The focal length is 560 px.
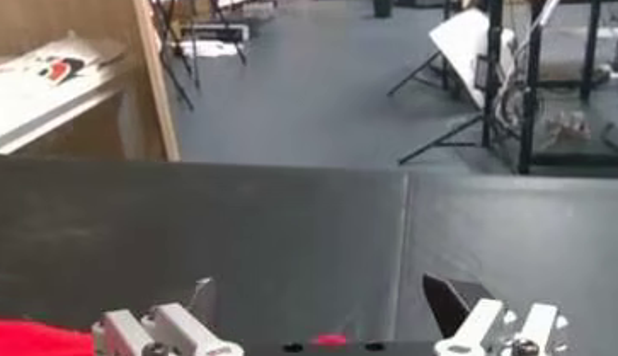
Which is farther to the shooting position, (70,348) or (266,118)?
(266,118)

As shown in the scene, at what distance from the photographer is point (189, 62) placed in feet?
13.94

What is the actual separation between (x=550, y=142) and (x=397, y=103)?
3.165ft

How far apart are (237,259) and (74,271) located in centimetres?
14.2

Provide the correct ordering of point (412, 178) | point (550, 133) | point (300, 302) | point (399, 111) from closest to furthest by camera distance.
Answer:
point (300, 302), point (412, 178), point (550, 133), point (399, 111)

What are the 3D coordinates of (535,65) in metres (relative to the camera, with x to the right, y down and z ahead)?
(0.821, -0.409, 2.037)

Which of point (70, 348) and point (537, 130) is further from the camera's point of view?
point (537, 130)

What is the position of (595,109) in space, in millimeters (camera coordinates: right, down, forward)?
(1476, -353, 2910)

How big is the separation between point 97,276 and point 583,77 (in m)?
3.25

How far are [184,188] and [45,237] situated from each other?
0.15 m

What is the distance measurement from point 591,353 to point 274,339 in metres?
0.20

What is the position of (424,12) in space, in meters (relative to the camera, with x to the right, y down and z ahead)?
(1.164, -1.668, 5.624)

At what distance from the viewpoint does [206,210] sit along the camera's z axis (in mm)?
559

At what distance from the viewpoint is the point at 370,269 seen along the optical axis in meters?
0.45

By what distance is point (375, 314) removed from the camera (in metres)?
0.41

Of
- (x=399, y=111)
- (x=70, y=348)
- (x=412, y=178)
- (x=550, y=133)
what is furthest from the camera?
(x=399, y=111)

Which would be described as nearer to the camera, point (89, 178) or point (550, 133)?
point (89, 178)

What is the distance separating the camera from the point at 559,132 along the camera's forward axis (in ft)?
8.59

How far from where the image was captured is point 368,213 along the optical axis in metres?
0.54

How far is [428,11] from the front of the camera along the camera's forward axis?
5704mm

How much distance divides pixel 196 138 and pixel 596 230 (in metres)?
2.64

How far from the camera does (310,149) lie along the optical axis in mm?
2734

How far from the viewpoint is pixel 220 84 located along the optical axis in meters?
3.86
